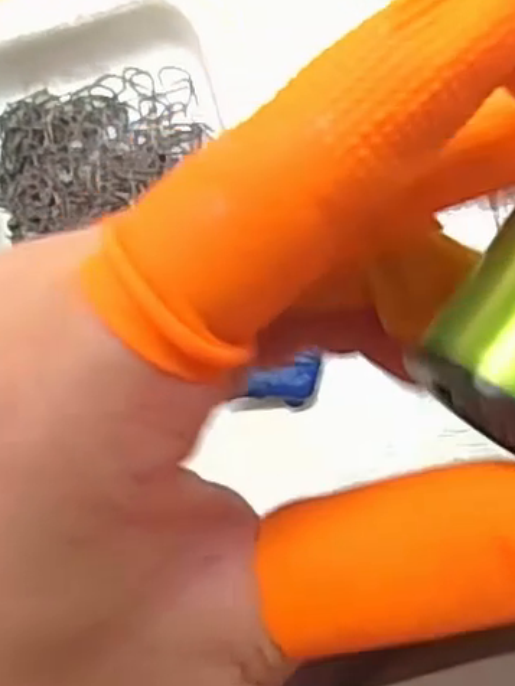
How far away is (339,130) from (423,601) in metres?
0.06

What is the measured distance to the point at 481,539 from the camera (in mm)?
108

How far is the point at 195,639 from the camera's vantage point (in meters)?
0.11

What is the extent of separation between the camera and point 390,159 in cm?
8.7

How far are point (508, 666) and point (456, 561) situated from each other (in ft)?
0.57

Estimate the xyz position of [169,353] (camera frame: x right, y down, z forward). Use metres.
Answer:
(-0.008, 0.001, 0.091)

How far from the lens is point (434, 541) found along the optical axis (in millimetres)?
110

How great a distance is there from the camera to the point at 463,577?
108mm

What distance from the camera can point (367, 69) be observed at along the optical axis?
8.4cm

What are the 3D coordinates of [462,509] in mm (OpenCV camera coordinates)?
(25, 20, 109)

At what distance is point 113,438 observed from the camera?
95 mm

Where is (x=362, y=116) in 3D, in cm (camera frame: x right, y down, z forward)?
(1.0, -2.2, 8.4)

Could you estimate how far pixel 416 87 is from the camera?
84 mm

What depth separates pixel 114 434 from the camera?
0.310 feet
